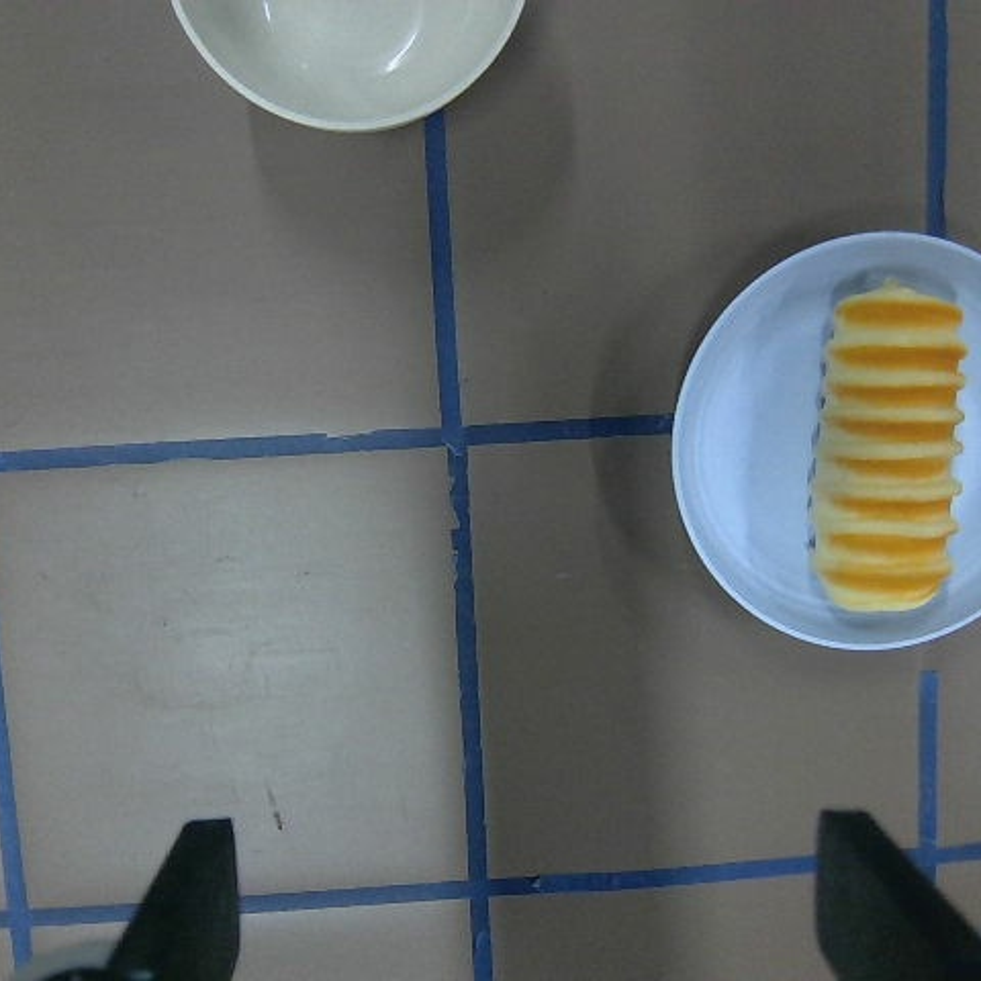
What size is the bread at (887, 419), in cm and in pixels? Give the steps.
Physical size: about 15.9 cm
Edge pixels: (879, 610), (894, 282)
Size in the image = sqrt((894 - 879)^2 + (610 - 282)^2) = 328 px
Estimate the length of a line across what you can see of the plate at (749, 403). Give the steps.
Physical size: about 20.3 cm
Edge pixels: (876, 234), (876, 648)
Size in the image = 648 - 234 = 414 px
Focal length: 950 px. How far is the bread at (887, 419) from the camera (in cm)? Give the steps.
Distance = focal length * physical size / size in the image = 950 * 15.9 / 328 = 46.1 cm
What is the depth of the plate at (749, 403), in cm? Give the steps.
Distance = focal length * physical size / size in the image = 950 * 20.3 / 414 = 46.6 cm
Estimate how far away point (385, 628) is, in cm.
48.1
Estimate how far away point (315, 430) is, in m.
0.47
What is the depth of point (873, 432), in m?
0.45
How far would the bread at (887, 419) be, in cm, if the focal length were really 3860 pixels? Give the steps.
Distance = focal length * physical size / size in the image = 3860 * 15.9 / 328 = 187.1 cm
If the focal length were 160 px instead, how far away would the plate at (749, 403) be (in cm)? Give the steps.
Distance = focal length * physical size / size in the image = 160 * 20.3 / 414 = 7.8 cm
